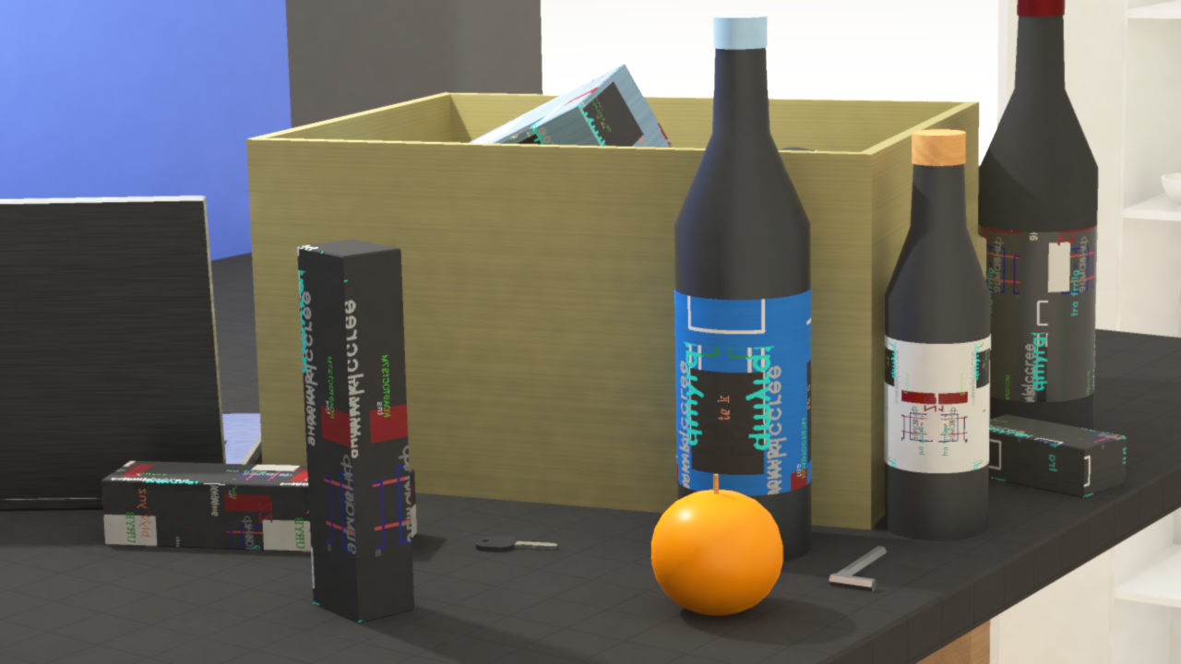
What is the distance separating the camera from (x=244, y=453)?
5.027 feet

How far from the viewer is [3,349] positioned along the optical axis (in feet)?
4.64

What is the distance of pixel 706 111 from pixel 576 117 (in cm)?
23.0

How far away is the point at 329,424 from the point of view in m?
1.21

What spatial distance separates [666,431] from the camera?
55.28 inches

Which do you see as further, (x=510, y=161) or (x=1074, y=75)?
(x=1074, y=75)

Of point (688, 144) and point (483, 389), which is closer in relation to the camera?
point (483, 389)

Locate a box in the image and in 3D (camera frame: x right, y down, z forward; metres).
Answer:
(1055, 456), at (0.284, 0.076, 1.437)

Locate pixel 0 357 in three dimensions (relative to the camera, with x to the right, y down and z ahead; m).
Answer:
(-0.356, 0.015, 1.417)

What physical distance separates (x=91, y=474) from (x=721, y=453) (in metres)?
0.41

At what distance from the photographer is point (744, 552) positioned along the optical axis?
3.904 feet

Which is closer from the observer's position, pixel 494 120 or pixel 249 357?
pixel 494 120

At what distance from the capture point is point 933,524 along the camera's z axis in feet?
4.41

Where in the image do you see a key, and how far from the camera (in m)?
[508,544], 1.345 m

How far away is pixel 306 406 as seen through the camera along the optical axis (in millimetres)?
1229

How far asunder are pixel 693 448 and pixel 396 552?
185mm

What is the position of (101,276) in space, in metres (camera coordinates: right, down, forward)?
(-0.292, -0.033, 1.400)

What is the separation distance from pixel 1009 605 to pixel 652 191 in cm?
31.4

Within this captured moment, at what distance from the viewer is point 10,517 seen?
4.708 feet
